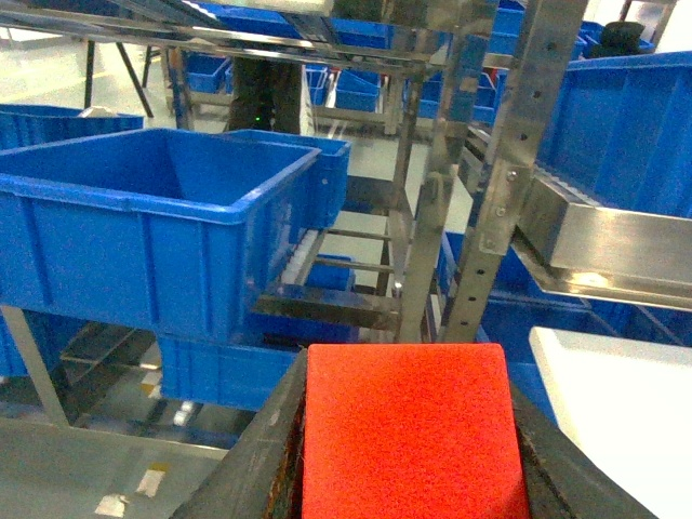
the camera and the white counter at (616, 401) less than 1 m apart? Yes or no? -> yes
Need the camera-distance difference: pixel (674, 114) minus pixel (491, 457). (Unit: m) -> 0.352
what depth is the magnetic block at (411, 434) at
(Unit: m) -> 0.071
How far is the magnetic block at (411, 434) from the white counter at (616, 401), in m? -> 0.492
